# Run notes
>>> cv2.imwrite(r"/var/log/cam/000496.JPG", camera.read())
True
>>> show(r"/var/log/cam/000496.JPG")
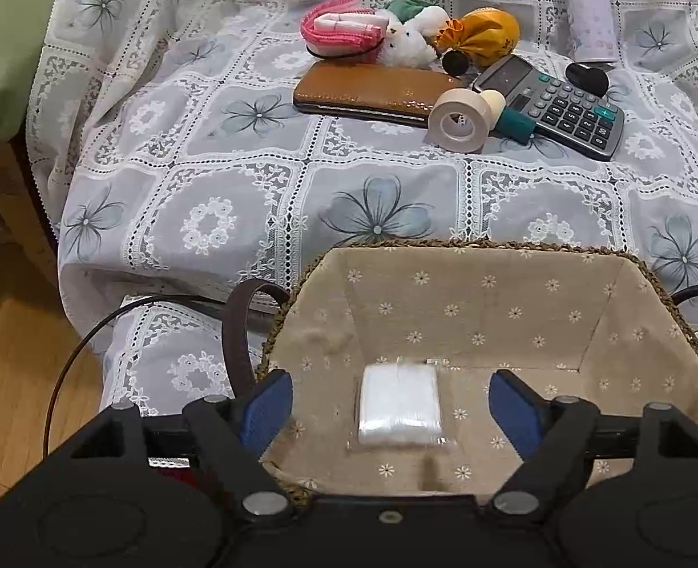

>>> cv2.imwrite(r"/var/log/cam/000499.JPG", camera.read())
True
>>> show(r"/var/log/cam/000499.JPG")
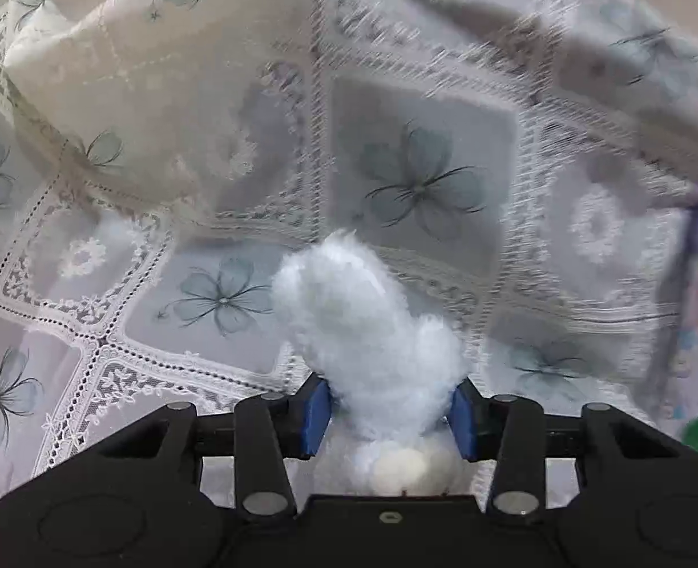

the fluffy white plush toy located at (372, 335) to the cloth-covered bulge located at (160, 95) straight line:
7.8 inches
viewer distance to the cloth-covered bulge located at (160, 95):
8.6 inches
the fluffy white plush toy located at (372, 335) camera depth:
5.0 inches
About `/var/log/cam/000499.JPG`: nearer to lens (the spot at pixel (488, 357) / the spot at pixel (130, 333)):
the spot at pixel (130, 333)
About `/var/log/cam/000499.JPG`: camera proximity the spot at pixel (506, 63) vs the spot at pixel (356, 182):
the spot at pixel (506, 63)
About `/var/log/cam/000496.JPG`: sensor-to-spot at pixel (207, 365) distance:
10.9 inches
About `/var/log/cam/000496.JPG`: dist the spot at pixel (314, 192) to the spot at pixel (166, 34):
15.6 inches
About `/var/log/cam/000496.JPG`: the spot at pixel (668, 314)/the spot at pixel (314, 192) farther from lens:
the spot at pixel (314, 192)
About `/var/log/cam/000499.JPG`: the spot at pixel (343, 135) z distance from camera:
8.7 inches
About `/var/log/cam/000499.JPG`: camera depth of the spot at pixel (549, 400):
10.6 inches
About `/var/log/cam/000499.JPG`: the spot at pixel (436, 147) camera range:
8.2 inches
